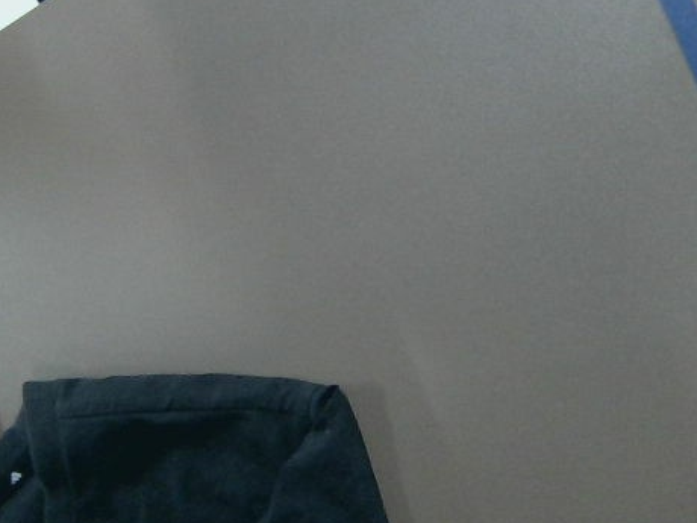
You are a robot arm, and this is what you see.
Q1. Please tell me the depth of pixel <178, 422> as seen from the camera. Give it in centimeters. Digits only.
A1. 30.0

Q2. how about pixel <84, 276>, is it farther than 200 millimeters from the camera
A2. Yes.

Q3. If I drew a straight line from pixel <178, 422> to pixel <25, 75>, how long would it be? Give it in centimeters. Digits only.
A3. 18.7

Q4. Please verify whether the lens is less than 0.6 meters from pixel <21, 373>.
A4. Yes.

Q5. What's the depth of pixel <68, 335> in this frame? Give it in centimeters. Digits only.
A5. 33.1

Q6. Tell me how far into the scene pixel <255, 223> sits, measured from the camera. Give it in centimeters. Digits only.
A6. 29.8

